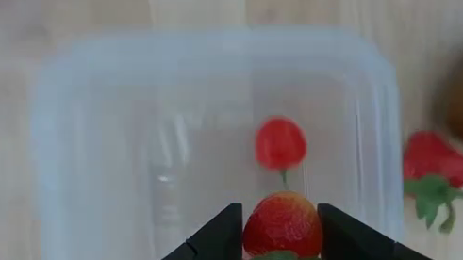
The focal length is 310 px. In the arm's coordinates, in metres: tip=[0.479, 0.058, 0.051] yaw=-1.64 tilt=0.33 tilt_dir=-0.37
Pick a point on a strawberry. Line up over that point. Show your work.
Strawberry: pixel (280, 223)
Where the gripper would land: (283, 219)
Gap right in the picture ≈ -0.004 m
Gap up in the picture ≈ 0.002 m
Picture right, in the arm's axes = (cos(yaw), sin(yaw)) = (cos(-1.64), sin(-1.64)) = (-0.069, -0.998)
Picture up, in the arm's axes = (-sin(yaw), cos(yaw)) = (0.998, -0.069)
Move = gap right × picture right + gap up × picture up = -0.004 × (-0.069, -0.998) + 0.002 × (0.998, -0.069) = (0.002, 0.004) m
Goal = tip + move = (0.479, 0.058) + (0.002, 0.004) = (0.481, 0.062) m
Length of the move = √(0.002² + 0.004²) = 0.004 m
Lined up already (within 0.02 m)? 0.004 < 0.02, so yes
